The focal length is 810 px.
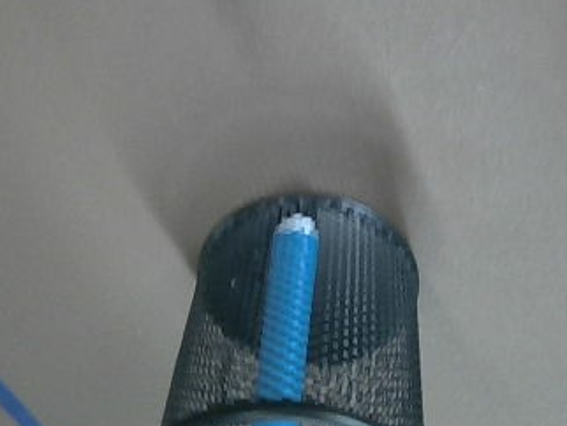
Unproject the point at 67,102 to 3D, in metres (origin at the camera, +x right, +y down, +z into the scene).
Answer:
(-0.069, -0.035, 0.267)

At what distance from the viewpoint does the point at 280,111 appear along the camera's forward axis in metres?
0.261

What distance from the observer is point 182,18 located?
24.5 cm

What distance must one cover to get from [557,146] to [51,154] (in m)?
0.168

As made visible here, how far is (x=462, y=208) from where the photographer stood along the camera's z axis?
0.908 feet

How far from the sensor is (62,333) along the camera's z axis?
332mm

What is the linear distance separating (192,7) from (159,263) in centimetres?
10.2

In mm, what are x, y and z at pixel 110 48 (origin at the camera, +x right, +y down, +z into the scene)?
(-53, -51, 254)

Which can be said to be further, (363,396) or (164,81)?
(164,81)

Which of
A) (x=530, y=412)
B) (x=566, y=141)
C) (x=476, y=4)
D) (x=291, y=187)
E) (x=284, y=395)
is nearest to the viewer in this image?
(x=284, y=395)

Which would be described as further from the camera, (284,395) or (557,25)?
(557,25)

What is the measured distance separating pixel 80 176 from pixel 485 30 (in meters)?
0.144

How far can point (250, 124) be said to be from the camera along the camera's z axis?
26.5 centimetres

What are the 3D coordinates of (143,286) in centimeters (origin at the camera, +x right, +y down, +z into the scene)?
(-5.3, 2.8, 31.2)

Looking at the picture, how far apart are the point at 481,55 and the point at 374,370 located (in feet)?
0.326

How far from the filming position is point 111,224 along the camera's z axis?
0.969 feet

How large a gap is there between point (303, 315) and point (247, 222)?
55 millimetres

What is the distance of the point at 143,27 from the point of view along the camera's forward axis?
248mm

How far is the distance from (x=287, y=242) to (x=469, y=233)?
7.0cm

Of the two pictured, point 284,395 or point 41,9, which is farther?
point 41,9

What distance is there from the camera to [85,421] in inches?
14.35

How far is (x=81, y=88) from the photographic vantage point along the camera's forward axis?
263 millimetres

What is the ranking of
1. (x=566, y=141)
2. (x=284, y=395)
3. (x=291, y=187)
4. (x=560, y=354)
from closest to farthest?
1. (x=284, y=395)
2. (x=566, y=141)
3. (x=291, y=187)
4. (x=560, y=354)
